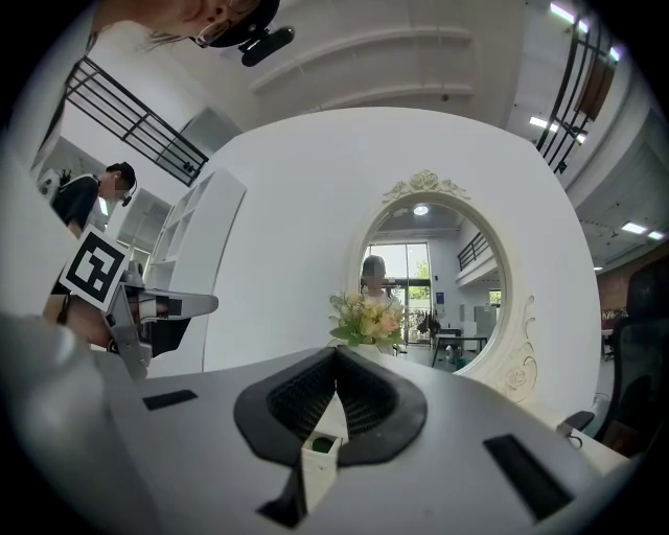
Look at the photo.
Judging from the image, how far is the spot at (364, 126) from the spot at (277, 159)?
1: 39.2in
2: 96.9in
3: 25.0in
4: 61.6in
3
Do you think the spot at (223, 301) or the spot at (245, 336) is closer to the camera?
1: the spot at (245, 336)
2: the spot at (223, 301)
1
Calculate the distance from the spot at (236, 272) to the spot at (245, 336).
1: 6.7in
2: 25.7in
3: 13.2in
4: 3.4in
3
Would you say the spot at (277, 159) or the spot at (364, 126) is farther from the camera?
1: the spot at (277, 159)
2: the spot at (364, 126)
1
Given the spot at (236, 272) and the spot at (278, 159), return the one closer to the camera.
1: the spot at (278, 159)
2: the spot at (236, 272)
2
